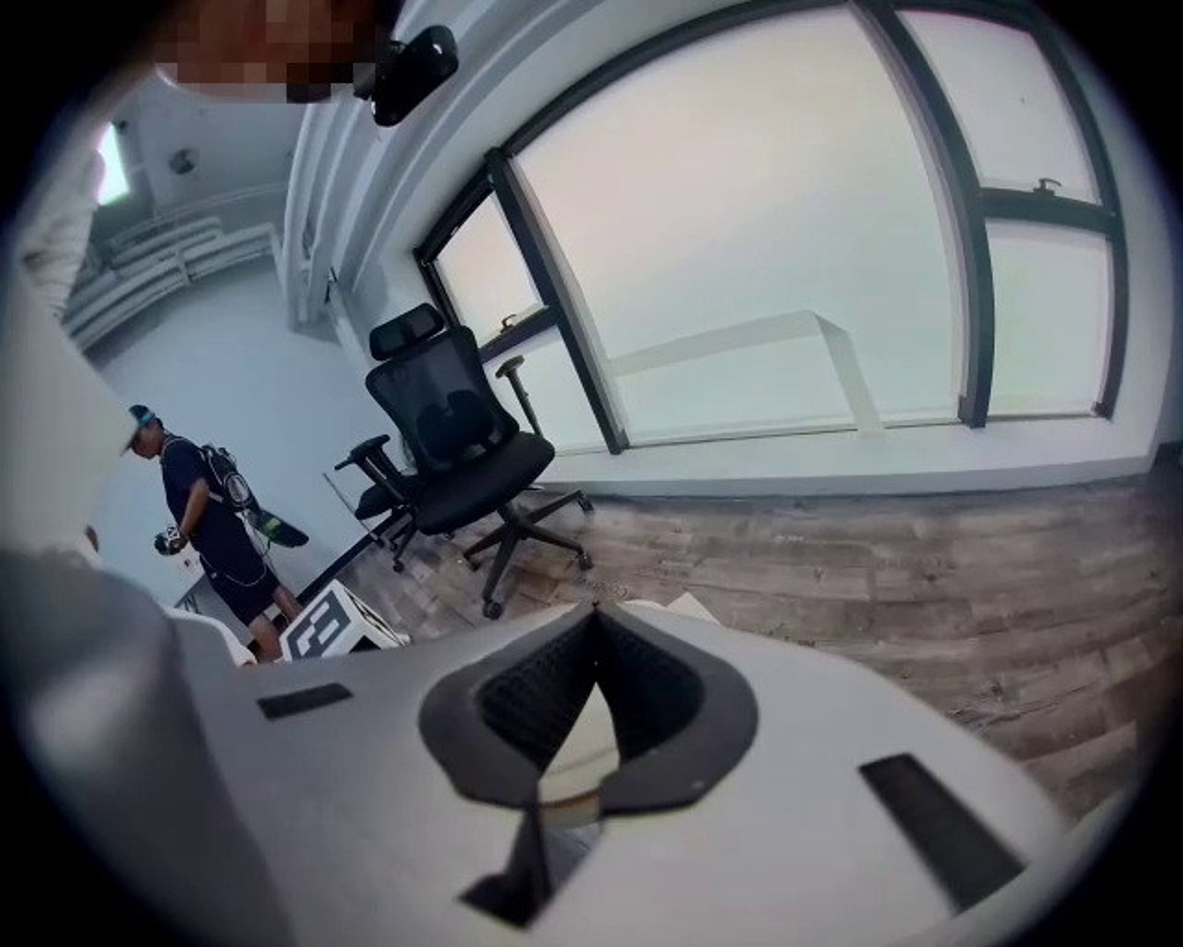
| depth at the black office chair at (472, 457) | 49.0 in |
